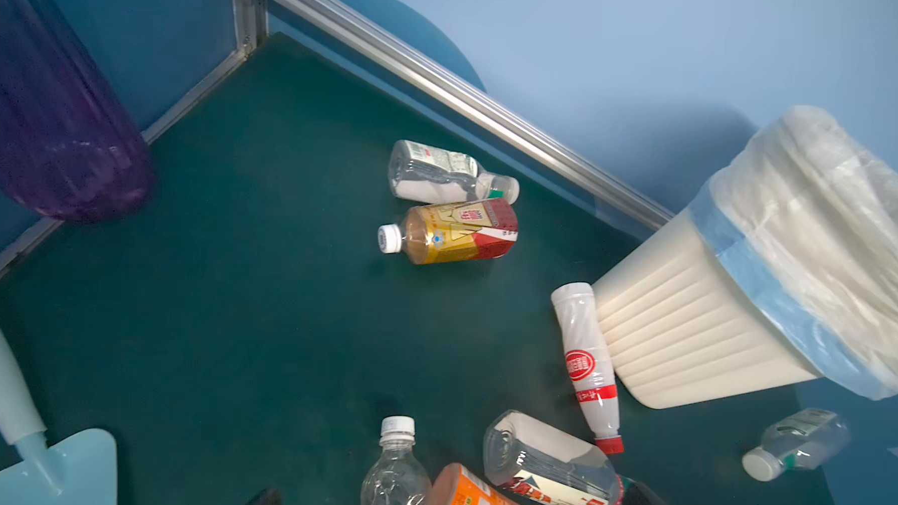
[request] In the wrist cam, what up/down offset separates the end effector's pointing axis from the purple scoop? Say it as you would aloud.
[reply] Up seventy-three millimetres
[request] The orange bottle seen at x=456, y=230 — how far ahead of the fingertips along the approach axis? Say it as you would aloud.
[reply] Three hundred twenty-nine millimetres
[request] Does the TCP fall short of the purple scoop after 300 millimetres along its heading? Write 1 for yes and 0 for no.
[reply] 0
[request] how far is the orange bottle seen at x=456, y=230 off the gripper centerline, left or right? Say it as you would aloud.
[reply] Right eleven millimetres
